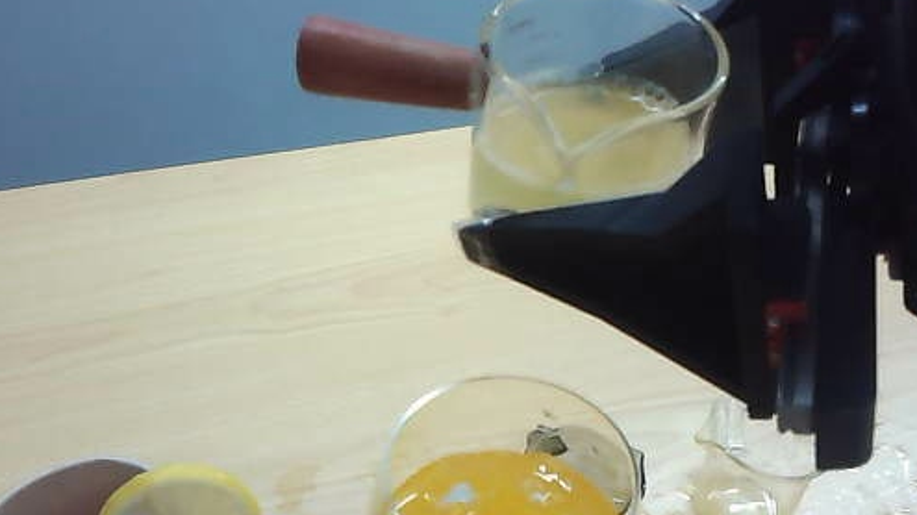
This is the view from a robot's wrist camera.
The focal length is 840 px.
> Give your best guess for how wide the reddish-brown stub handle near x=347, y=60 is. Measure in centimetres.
1.7 cm
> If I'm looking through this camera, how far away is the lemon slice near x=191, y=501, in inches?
12.2 in
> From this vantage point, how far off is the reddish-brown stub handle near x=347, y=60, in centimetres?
21.2 cm
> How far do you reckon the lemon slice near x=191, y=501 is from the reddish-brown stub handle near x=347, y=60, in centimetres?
17.8 cm
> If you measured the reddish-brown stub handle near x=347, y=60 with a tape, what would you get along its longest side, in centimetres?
4.9 cm
